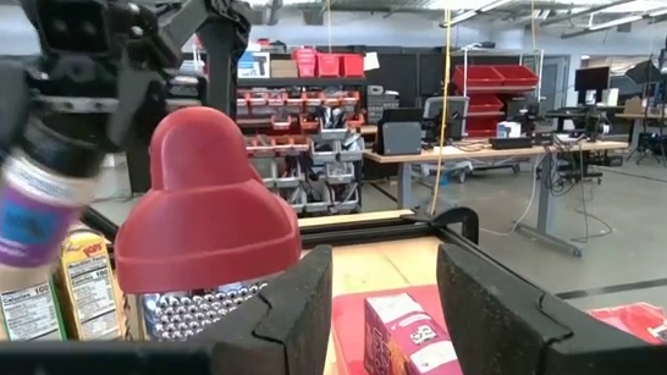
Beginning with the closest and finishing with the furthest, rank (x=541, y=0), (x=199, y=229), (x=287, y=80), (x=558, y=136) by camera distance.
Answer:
(x=199, y=229) < (x=287, y=80) < (x=558, y=136) < (x=541, y=0)

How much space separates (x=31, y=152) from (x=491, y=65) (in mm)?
5513

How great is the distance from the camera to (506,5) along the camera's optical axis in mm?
5083

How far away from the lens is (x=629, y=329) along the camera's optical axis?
0.21 meters

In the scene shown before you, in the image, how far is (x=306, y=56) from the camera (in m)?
2.19

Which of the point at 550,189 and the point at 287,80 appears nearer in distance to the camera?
the point at 287,80

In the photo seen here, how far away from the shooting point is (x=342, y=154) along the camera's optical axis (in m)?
2.23

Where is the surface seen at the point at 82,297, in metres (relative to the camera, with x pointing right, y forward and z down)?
(-0.255, 0.403, 0.112)

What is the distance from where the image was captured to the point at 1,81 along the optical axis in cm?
26.9

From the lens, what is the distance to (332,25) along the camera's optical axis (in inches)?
197.09

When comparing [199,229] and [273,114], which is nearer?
[199,229]

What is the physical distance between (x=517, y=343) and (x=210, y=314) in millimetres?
131

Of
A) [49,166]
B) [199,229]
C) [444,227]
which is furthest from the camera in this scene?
[444,227]

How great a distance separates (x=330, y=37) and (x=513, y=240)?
3.40m

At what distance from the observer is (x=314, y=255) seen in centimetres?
9.6

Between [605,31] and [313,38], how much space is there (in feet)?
12.95

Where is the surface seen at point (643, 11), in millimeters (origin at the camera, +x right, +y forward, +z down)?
(4116, 5070, -2337)

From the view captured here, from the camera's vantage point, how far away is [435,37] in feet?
16.76

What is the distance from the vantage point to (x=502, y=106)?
4652mm

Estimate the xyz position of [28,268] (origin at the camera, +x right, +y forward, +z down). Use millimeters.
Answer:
(-204, 266, 54)

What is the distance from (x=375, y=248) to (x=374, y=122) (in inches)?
75.15

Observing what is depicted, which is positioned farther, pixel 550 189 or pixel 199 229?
pixel 550 189

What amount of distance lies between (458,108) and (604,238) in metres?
1.50
